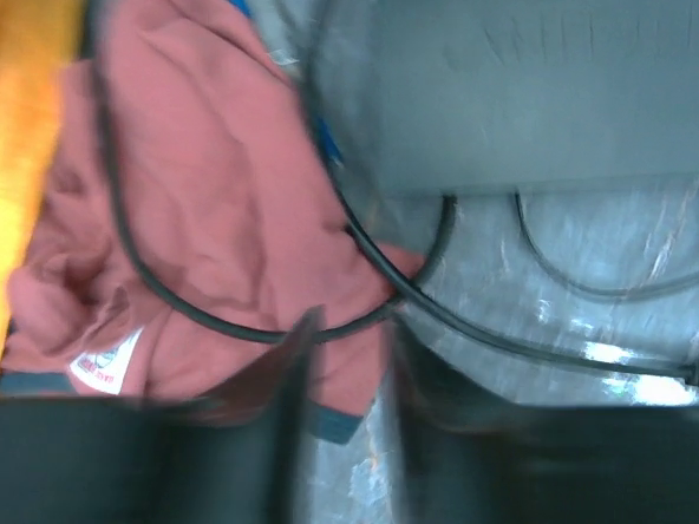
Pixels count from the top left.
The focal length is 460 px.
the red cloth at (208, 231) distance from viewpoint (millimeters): 223
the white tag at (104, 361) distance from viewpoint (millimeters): 238
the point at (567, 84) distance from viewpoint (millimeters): 152
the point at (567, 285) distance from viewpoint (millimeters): 199
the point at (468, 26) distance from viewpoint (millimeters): 154
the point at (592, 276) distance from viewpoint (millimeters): 195
